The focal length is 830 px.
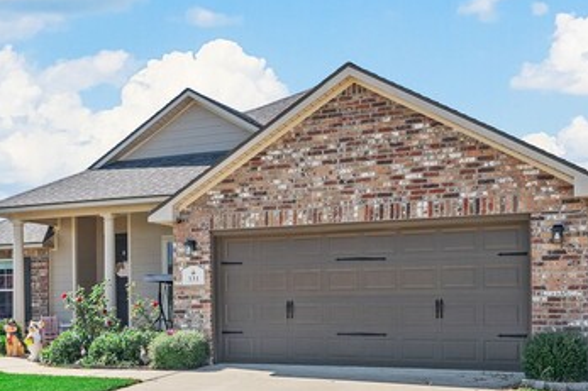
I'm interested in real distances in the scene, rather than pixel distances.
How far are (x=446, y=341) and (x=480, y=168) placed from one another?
254 centimetres

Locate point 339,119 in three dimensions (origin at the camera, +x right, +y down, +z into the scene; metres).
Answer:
(0.69, -1.13, 12.55)

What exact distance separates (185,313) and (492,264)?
508cm

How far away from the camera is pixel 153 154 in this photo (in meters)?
20.4

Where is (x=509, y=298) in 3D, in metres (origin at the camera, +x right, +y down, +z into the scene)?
(3.03, 1.45, 11.62)

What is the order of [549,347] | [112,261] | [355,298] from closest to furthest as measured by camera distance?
[549,347] < [355,298] < [112,261]

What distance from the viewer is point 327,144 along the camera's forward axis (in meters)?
12.6

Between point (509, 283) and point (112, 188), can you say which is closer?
point (509, 283)

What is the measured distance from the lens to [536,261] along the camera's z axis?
11196mm

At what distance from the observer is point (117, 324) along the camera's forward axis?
52.1ft

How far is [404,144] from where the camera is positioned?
12.1 m

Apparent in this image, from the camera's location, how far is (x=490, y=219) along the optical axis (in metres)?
11.7

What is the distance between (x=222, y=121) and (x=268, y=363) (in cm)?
779

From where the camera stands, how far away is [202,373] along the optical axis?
1237 centimetres

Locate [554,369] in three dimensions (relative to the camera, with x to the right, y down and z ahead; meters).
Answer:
(3.29, 2.20, 10.33)

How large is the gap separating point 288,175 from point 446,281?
2927mm

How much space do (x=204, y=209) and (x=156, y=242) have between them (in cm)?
523

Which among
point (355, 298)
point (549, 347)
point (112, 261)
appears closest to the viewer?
point (549, 347)

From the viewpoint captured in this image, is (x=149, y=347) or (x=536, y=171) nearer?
(x=536, y=171)

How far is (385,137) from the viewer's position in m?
12.2

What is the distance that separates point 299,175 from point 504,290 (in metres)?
3.53

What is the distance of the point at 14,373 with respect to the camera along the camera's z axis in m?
13.3
